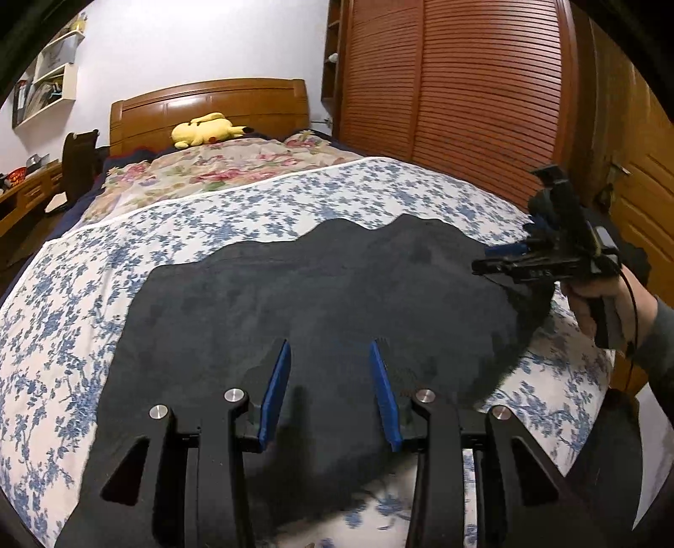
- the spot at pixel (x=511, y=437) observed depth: 5 cm.
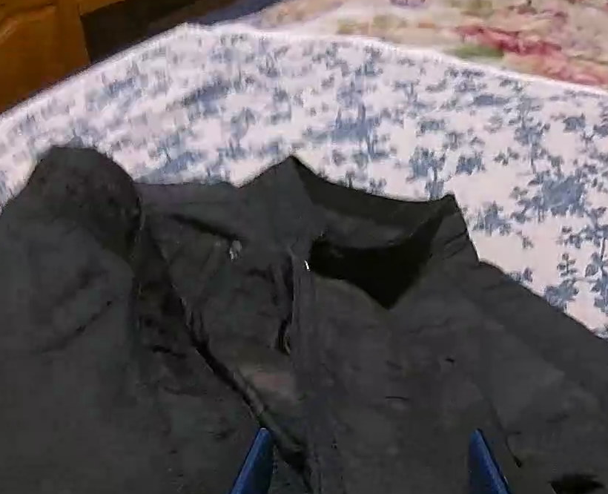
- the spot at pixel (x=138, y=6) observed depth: 145 cm.
